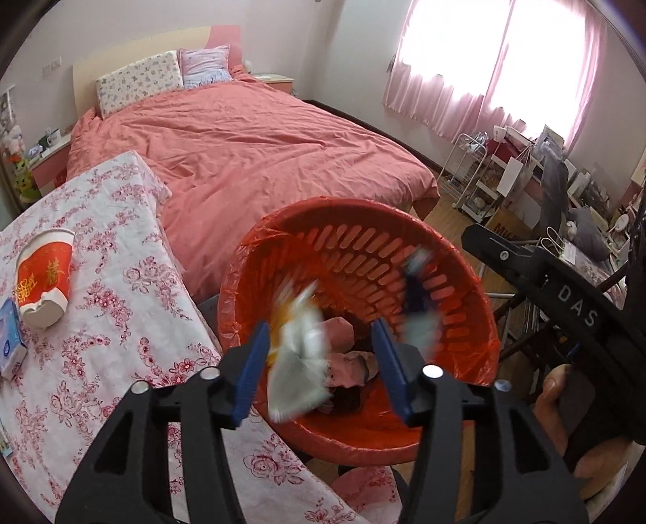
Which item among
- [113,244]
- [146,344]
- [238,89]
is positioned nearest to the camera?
[146,344]

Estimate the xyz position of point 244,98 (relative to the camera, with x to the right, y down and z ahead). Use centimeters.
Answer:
(-48.2, -101.8, 124.1)

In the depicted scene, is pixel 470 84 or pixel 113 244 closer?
pixel 113 244

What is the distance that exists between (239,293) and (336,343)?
25.8 cm

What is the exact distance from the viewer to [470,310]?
0.249m

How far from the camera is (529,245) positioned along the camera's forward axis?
1.283 m

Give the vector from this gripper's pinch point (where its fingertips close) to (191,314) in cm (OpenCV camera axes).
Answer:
(-9.7, 0.3, 3.4)

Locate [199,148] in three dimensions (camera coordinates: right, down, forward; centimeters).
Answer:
(-46.7, -43.6, 79.3)

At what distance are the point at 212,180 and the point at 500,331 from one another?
1.451 meters

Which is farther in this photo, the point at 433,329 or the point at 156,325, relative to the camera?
the point at 433,329

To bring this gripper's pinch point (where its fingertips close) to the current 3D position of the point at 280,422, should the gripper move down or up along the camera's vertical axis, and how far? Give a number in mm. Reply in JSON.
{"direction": "down", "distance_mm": 70}

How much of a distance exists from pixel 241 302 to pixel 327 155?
2.597ft

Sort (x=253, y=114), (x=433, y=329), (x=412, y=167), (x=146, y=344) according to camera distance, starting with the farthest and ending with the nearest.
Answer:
(x=253, y=114) > (x=412, y=167) > (x=433, y=329) > (x=146, y=344)

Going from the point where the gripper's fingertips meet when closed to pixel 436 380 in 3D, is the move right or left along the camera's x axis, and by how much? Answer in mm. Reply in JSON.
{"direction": "right", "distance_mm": 37}

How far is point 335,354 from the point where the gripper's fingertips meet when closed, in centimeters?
30.2

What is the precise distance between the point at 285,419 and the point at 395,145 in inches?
47.67

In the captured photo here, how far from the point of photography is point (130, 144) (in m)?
0.774

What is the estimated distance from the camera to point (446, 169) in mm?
2002

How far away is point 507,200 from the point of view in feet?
4.507

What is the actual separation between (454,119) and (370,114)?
3.193ft

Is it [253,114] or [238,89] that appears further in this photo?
[238,89]

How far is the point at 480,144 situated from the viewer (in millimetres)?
1387

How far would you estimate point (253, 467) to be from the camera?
0.109 metres

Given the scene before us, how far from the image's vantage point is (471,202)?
1.730 metres

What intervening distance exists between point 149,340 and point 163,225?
460mm

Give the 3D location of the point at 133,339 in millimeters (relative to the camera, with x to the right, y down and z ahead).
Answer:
(-140, 57, 139)

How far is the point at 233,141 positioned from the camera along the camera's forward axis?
87.3cm
